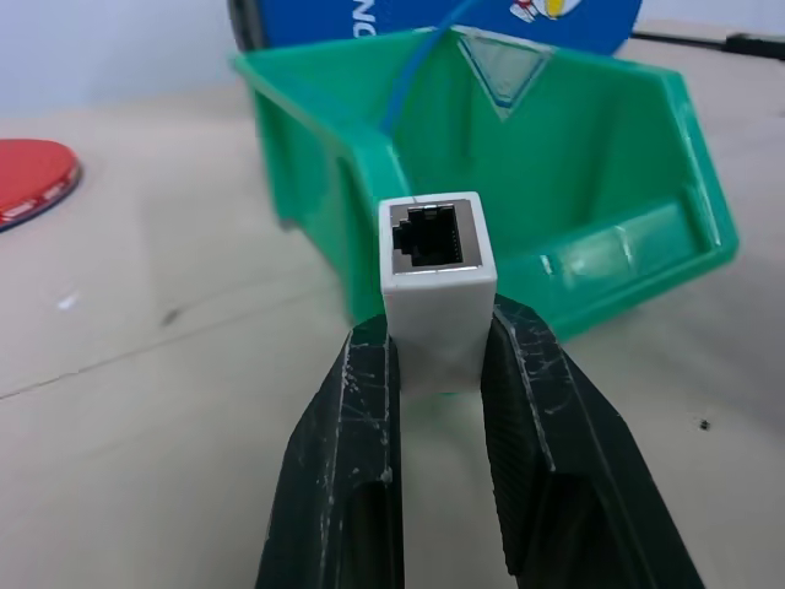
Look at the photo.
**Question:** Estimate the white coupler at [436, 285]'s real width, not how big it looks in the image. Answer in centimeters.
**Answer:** 1.8 centimeters

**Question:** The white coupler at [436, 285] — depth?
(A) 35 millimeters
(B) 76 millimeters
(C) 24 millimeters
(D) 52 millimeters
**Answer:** (B) 76 millimeters

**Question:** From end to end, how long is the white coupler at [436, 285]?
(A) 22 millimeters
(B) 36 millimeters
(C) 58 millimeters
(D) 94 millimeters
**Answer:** (B) 36 millimeters

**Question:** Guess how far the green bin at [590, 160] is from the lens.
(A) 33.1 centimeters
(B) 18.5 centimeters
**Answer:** (B) 18.5 centimeters

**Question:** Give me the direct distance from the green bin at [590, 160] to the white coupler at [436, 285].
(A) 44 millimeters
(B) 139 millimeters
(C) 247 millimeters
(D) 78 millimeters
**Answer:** (B) 139 millimeters

